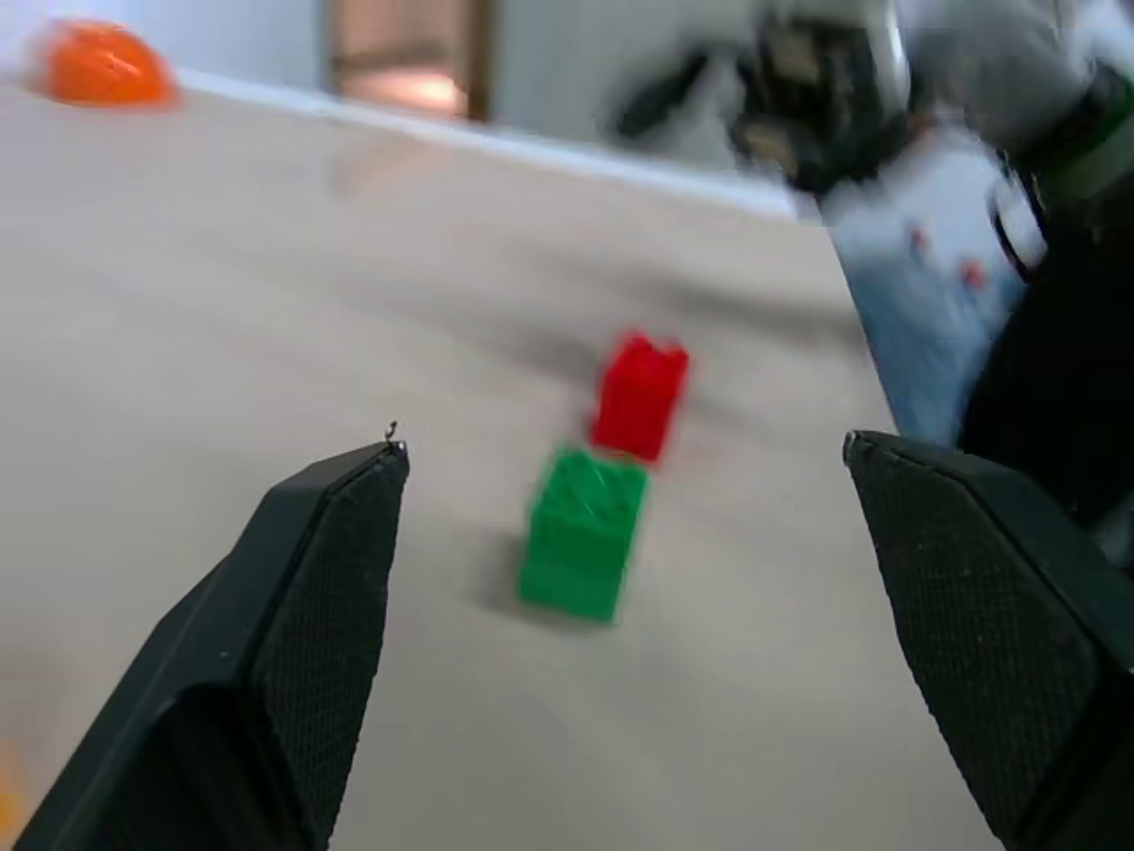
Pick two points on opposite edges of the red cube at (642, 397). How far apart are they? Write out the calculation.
True size ≈ 3.1 cm
Endpoints: (599, 383), (675, 408)
Size in pixels = √((675 - 599)² + (408 - 383)²) = 80 px
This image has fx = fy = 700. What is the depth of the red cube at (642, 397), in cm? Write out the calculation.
Depth = focal length × true size / size in pixels = 700 × 3.1 / 80 = 27.1 cm
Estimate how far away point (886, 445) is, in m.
0.09
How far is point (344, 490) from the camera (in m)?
0.08
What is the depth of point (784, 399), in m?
0.35
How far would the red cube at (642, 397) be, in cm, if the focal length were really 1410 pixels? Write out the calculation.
Depth = focal length × true size / size in pixels = 1410 × 3.1 / 80 = 54.6 cm
